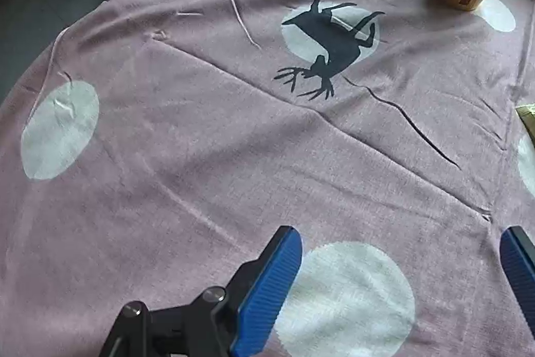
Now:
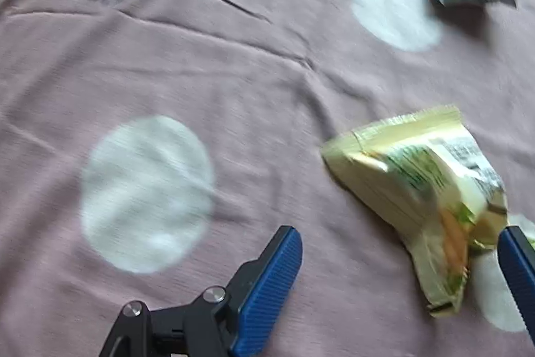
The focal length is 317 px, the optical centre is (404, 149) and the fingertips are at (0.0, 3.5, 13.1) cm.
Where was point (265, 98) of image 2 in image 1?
[456, 245]
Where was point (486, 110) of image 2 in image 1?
out of view
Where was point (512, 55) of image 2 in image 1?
out of view
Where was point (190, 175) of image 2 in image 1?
[393, 304]
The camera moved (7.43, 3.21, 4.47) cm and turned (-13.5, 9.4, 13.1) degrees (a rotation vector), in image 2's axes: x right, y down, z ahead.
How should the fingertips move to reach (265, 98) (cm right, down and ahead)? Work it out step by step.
In image 1: (456, 245)
Lens distortion: too large to triangulate
Estimated depth ≈ 13.9 cm
Right of the camera ≈ -6.7 cm
Down from the camera ≈ -2.4 cm
Offset = (right, down, depth) - fingertips = (-6.7, -2.4, 13.9) - (0.0, 3.5, 13.1) = (-6.7, -5.9, 0.8) cm
Between the fingers? no
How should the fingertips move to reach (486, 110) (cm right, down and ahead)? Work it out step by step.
In image 1: out of view, so can't triangulate
Estimated depth ≈ 20.1 cm
Right of the camera ≈ 5.4 cm
Down from the camera ≈ -2.5 cm
Offset = (right, down, depth) - fingertips = (5.4, -2.5, 20.1) - (0.0, 3.5, 13.1) = (5.4, -6.0, 7.0) cm
Between the fingers? no
